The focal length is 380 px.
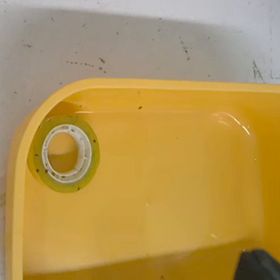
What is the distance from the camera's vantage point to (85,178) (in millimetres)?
265

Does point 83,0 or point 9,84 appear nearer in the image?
point 9,84

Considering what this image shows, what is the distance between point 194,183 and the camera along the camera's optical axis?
338mm

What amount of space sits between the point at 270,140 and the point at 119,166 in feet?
0.447

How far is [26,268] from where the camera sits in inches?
10.41

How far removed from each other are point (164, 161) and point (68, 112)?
0.289ft

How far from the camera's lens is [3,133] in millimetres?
253

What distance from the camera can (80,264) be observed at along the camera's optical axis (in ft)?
0.937

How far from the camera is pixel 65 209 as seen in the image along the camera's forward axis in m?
0.277

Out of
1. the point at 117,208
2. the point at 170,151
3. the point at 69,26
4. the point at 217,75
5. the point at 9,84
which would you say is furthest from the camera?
the point at 217,75

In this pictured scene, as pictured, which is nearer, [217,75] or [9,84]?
[9,84]

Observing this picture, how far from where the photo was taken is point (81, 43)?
28.1 cm

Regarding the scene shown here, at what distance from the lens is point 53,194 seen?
27.2 cm

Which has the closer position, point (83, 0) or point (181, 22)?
point (83, 0)

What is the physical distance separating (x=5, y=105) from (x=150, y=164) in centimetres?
12.2

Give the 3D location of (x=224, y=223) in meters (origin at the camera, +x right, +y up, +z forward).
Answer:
(0.064, -0.060, 0.356)

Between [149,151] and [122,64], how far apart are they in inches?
2.62

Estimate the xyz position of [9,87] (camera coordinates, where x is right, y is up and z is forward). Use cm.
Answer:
(-9.0, 3.3, 25.3)

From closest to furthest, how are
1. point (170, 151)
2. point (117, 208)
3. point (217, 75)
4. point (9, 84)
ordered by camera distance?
point (9, 84) → point (117, 208) → point (170, 151) → point (217, 75)

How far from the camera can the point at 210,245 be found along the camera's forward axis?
349 mm

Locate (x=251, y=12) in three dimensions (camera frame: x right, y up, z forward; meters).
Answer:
(0.102, 0.114, 0.376)

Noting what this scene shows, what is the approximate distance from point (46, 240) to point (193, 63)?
18.0cm

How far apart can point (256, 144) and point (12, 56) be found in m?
0.223
